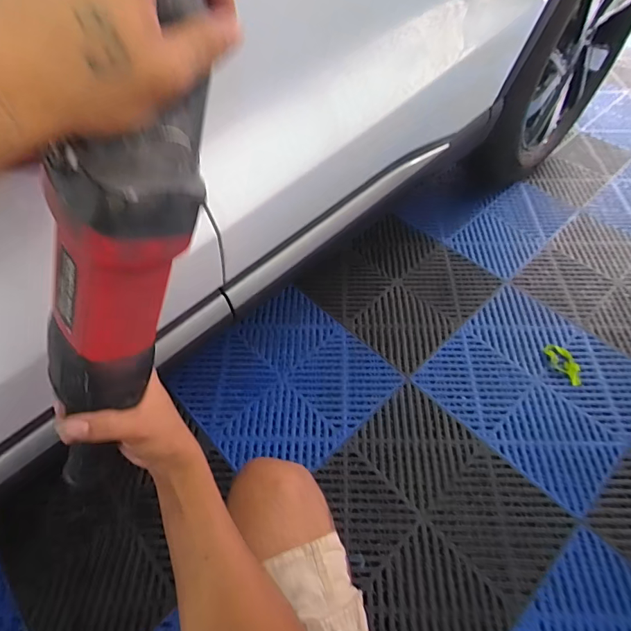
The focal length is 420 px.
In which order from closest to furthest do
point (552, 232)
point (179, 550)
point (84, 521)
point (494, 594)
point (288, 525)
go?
point (179, 550), point (288, 525), point (494, 594), point (84, 521), point (552, 232)

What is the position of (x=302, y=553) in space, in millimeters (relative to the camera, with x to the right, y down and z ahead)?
(-14, 252, 441)

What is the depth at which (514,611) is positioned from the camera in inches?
26.84

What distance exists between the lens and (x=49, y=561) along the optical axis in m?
0.739

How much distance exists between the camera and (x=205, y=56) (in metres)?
0.203

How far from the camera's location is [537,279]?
1101 millimetres

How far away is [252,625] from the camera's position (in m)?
0.345

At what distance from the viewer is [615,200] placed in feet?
4.387

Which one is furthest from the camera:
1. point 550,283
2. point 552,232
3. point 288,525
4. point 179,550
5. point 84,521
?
point 552,232

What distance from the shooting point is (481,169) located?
1.185 meters

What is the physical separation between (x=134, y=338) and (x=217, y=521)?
18.6 centimetres

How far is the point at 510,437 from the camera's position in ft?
2.760

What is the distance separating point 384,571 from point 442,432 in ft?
0.922

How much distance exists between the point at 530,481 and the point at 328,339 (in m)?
0.500

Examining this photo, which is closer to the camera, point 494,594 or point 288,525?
point 288,525

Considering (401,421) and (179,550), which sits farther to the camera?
(401,421)

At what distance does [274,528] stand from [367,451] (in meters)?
0.414

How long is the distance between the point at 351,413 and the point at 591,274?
774 millimetres

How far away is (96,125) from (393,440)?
0.786 meters

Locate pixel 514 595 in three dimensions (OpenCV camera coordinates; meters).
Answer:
(0.331, 0.468, 0.694)

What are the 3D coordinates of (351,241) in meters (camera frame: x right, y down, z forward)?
(0.100, -0.203, 1.146)

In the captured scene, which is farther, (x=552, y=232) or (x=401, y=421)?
(x=552, y=232)

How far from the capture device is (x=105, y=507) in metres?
0.774
